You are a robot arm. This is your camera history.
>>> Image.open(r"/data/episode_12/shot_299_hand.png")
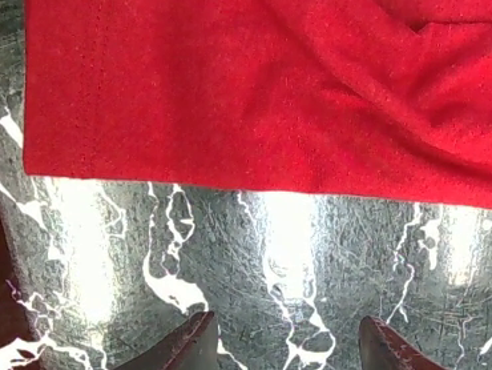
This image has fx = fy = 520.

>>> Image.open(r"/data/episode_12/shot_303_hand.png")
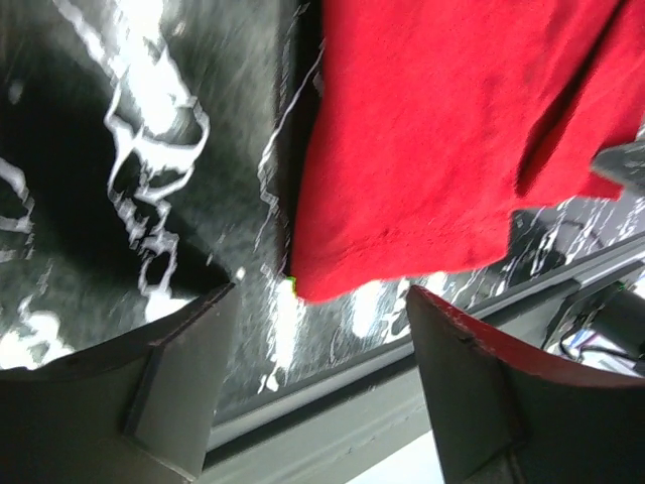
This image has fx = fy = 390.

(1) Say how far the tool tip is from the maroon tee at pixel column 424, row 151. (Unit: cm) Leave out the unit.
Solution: 6.8
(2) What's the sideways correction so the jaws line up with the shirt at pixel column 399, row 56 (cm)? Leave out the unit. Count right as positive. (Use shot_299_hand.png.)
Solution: 4.5
